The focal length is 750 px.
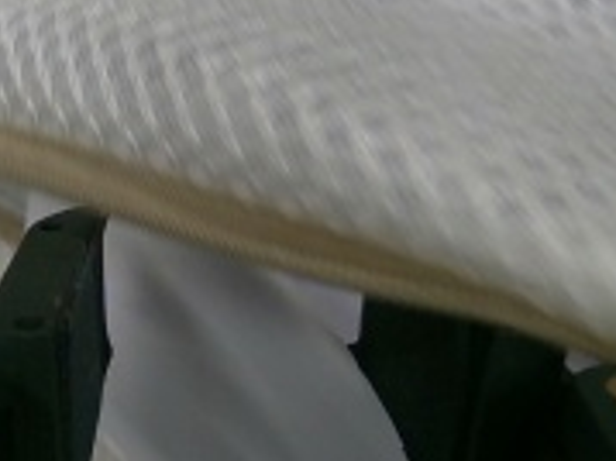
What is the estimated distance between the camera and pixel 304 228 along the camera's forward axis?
0.283ft

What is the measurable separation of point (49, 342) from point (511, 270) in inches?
1.89

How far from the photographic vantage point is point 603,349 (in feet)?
0.267

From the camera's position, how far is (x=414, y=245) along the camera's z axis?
85 mm

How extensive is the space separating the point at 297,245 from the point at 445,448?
1.04 inches

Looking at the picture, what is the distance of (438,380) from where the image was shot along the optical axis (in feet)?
0.281

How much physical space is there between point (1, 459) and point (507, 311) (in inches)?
2.07

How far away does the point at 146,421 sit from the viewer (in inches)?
6.03

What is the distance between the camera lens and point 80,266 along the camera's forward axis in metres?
0.083

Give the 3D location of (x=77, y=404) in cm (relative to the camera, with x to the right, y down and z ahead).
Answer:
(-2.4, 1.8, 7.5)

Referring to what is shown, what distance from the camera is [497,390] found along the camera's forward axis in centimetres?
7.8

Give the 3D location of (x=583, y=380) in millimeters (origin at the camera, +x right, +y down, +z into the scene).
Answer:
(25, 14, 74)

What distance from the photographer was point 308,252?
8.5 cm

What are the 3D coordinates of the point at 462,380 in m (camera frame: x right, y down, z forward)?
(0.015, 0.015, 0.080)

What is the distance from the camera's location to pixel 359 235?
8.6 cm

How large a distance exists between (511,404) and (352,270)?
0.021 m
